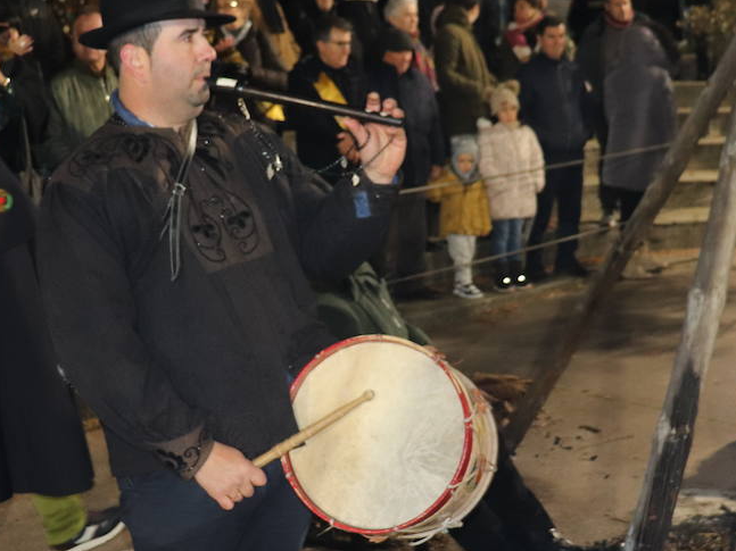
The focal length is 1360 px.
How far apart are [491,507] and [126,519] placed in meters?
2.03

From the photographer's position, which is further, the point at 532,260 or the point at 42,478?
the point at 532,260

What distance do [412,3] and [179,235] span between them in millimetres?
7017

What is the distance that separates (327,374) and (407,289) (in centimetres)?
667

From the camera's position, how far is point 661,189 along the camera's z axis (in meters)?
5.61

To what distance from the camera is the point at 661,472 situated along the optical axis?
13.6 ft

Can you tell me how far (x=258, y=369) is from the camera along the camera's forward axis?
332 centimetres

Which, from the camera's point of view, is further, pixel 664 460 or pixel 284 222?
pixel 664 460

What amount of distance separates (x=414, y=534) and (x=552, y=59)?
7180 millimetres

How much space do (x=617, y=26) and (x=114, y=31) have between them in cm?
877

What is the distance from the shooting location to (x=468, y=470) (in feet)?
12.0

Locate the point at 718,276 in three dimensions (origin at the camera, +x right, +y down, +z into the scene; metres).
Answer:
(1.12, 0.00, 4.36)

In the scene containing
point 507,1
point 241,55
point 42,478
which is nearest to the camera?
point 42,478

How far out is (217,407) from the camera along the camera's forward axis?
3272 millimetres

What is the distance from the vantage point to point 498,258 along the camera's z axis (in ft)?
32.7

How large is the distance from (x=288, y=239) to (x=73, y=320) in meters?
0.67

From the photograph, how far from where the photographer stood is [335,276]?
3671mm

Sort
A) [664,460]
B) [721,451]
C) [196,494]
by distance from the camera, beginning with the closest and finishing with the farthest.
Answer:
[196,494]
[664,460]
[721,451]

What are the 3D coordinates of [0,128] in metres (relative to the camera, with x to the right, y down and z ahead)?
(-2.00, -0.80, 7.35)

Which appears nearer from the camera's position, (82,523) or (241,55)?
(82,523)

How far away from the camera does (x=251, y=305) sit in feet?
10.9

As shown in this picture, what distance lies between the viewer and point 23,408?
501 cm

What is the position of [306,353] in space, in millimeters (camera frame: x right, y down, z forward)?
(-161, 206, 3554)
